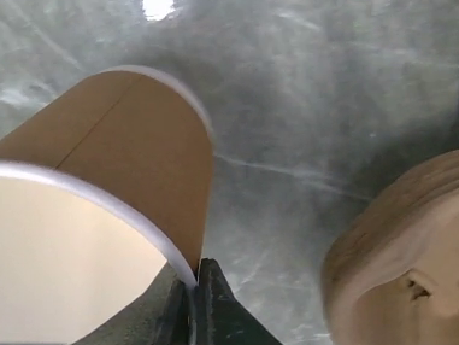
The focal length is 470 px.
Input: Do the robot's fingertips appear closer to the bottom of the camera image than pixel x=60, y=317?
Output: No.
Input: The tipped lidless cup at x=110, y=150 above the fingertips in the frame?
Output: Yes.
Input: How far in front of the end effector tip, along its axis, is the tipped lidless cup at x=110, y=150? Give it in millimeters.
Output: 13 millimeters more.
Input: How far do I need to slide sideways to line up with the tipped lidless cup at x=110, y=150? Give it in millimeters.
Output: I'd say 23 millimeters left.
